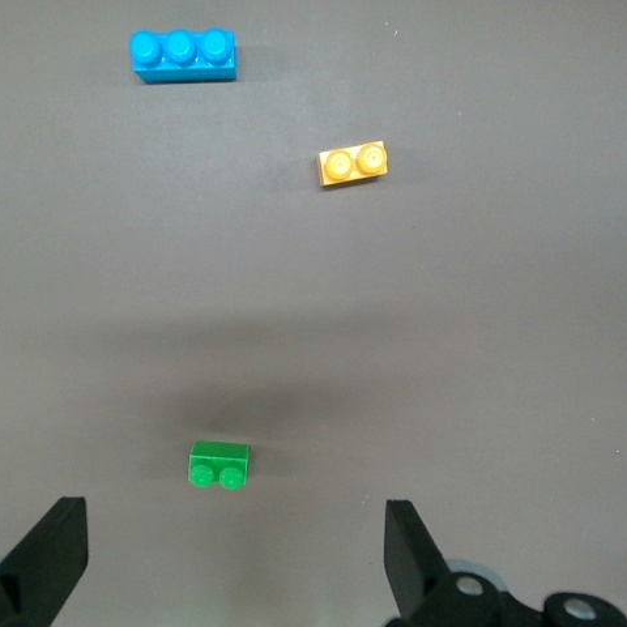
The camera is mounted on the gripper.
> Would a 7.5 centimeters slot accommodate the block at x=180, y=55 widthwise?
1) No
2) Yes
2)
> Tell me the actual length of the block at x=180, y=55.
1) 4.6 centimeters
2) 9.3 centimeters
2)
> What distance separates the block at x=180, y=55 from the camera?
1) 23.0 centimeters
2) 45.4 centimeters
2)
